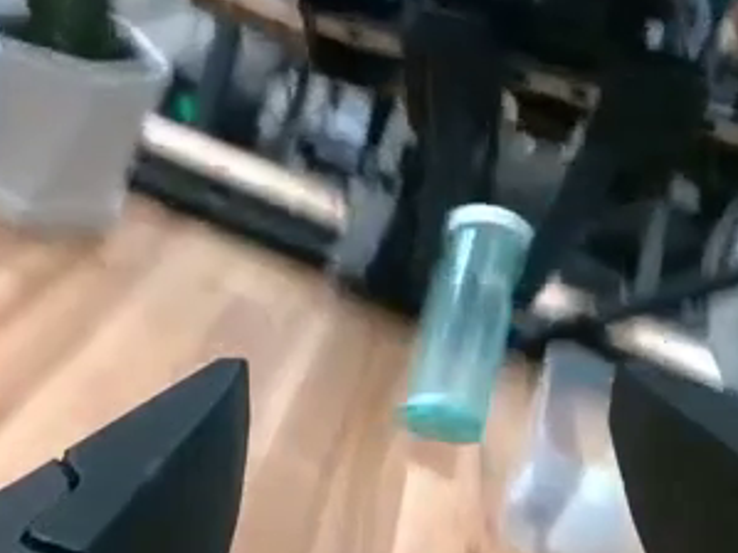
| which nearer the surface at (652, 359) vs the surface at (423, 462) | surface at (423, 462) |
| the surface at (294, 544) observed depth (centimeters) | 44.3 |
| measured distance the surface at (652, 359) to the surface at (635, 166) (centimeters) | 56.2 |
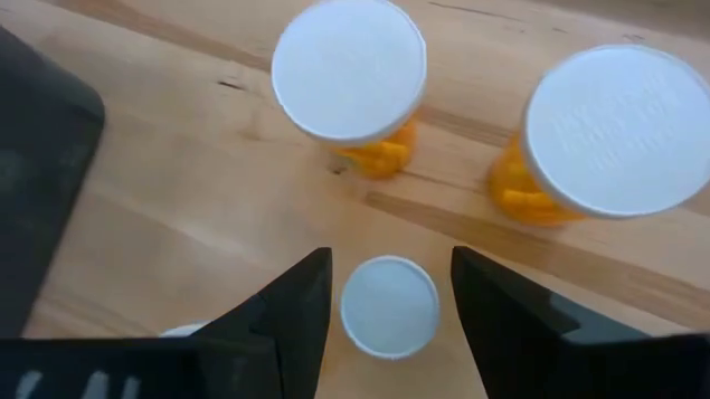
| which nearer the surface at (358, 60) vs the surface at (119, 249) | surface at (358, 60) |
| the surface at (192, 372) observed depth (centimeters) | 3.6 |
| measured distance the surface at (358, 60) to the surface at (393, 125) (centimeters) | 2.1 |
